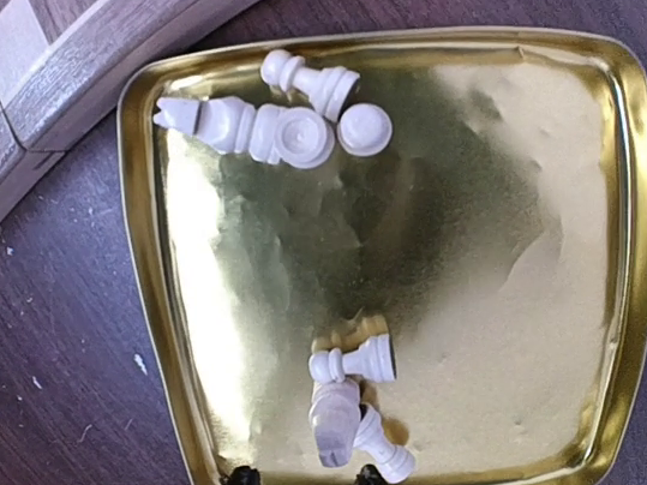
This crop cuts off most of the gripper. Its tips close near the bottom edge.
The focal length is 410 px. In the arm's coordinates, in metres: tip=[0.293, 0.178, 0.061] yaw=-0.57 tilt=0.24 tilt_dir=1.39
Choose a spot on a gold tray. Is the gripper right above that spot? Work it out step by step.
Gold tray: at (493, 238)
Where the gripper would land: (312, 434)
Error right in the image ≈ 0.058 m
Error up in the image ≈ 0.055 m
Image right, in the arm's axes = (cos(yaw), sin(yaw)) = (cos(-0.57), sin(-0.57)) = (0.842, -0.540)
Image up, in the arm's axes = (-sin(yaw), cos(yaw)) = (0.540, 0.842)
Move = error right × image right + error up × image up = 0.058 × (0.842, -0.540) + 0.055 × (0.540, 0.842) = (0.079, 0.015) m
Goal = tip + move = (0.293, 0.178) + (0.079, 0.015) = (0.372, 0.193) m
Distance to move = √(0.079² + 0.015²) = 0.080 m
Lined up (within 0.02 m)? 0.080 ≥ 0.02, so no
